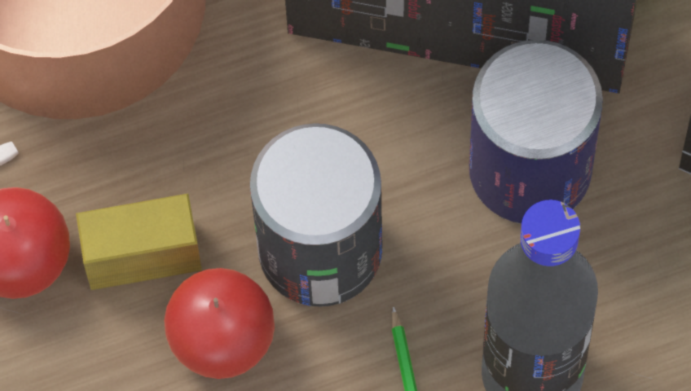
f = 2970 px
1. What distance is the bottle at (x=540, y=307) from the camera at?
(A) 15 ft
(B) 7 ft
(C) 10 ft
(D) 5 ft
(D) 5 ft
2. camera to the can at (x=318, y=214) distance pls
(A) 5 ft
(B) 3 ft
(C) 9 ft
(A) 5 ft
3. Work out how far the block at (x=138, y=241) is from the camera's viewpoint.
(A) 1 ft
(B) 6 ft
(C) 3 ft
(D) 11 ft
(B) 6 ft
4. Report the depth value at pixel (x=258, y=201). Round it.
5 ft.
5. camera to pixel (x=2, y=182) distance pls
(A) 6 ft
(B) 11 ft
(A) 6 ft
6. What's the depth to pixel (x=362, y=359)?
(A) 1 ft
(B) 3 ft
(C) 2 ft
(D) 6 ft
(D) 6 ft
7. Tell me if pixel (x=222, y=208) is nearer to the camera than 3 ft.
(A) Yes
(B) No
(B) No
